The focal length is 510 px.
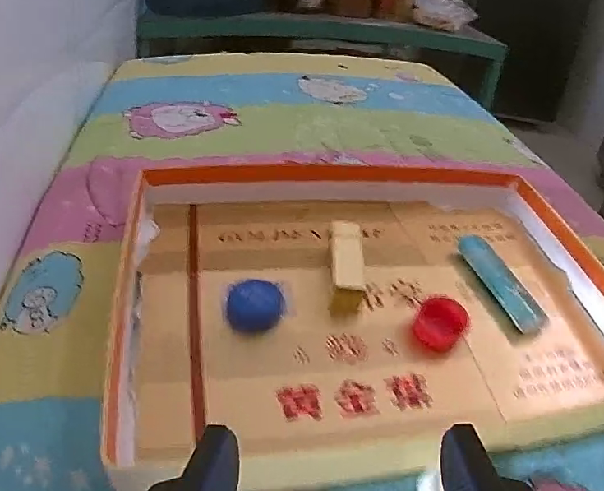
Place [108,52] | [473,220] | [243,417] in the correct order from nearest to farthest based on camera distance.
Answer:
[243,417]
[473,220]
[108,52]

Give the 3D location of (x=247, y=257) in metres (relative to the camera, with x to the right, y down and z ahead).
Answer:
(-0.034, 0.007, 0.314)

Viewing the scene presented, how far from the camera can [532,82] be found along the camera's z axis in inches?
82.08

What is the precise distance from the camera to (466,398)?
24.1cm

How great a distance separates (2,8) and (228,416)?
1.015 ft

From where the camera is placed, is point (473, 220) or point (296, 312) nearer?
point (296, 312)

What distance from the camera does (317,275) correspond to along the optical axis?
0.302 metres

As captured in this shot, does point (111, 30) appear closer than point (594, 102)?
Yes

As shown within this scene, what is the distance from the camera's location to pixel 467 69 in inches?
80.06

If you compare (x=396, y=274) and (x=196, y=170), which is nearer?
(x=396, y=274)

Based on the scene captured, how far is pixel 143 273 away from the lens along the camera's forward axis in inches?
11.39

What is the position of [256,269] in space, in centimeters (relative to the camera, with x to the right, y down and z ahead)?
(-2.7, 1.4, 30.2)

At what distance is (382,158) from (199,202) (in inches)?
7.40

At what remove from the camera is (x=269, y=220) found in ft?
1.168

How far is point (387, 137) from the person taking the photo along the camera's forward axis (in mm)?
508

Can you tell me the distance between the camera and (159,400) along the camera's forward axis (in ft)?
0.736

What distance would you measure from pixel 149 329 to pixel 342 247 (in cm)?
12.0

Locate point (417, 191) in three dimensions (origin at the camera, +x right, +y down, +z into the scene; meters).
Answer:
(0.090, -0.044, 0.390)

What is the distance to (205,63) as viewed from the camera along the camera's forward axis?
0.693 meters

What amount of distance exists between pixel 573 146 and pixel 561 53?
17.77 inches

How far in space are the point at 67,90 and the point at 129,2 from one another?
17.08 inches

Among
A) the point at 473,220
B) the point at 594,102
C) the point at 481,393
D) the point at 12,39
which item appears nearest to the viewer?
the point at 481,393

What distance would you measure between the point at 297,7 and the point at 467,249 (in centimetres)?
88.2
